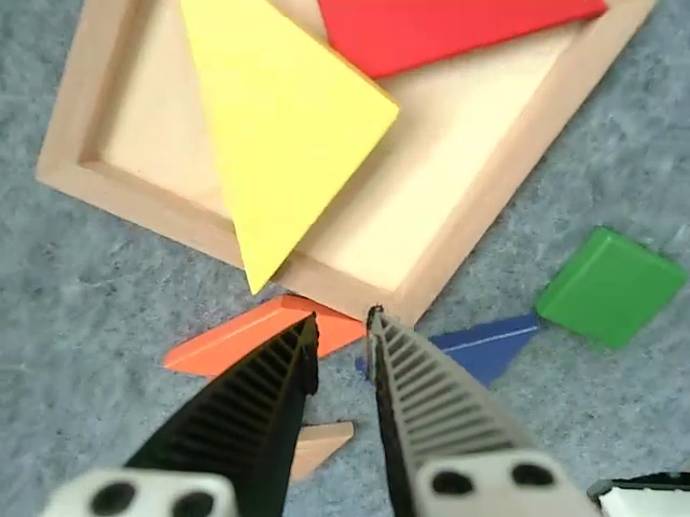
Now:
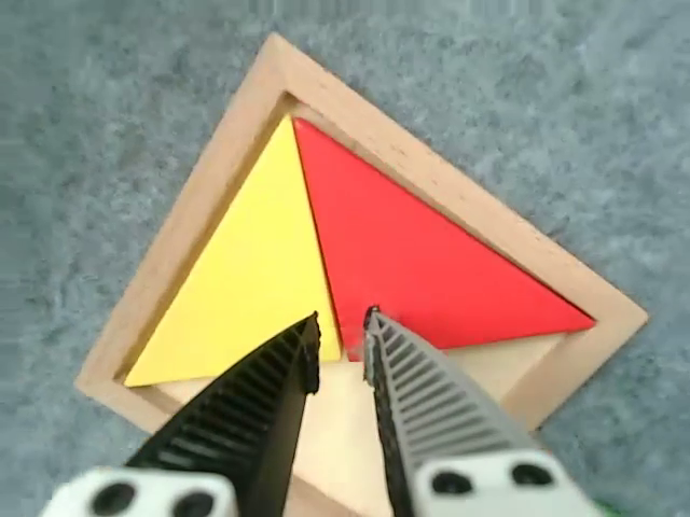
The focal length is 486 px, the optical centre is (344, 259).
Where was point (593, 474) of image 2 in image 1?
[599, 199]
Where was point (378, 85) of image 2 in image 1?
out of view
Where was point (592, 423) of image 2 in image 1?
[598, 144]
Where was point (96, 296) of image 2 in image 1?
[40, 65]
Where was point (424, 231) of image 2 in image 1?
out of view
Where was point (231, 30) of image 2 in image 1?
out of view
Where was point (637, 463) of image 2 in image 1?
[642, 182]
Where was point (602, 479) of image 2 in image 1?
[606, 206]
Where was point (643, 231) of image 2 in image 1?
out of view
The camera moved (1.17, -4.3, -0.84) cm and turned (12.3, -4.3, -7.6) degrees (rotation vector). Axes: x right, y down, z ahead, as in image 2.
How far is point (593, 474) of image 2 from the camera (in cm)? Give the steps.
Match in image 1: (599, 199)
Lens distortion: small
With the camera's turn undone = (599, 199) rotated by (-12.3, 4.3, 7.6) degrees = (648, 342)
Parallax in y = 342 - 474 = -132 px
Pixels from centre = 342 - 259 = 83 px
Depth = (focal length × move down - pixels from centre × move ahead) / parallax = (486 × (-4.3) - 83 × (-0.84)) / (-132) = (-2089.8 - (-69.72)) / (-132) = -2020.08 / (-132) = 15.3 cm
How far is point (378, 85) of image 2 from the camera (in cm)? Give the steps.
Match in image 1: out of view, so can't triangulate
Depth by eye ≈ 12.5 cm
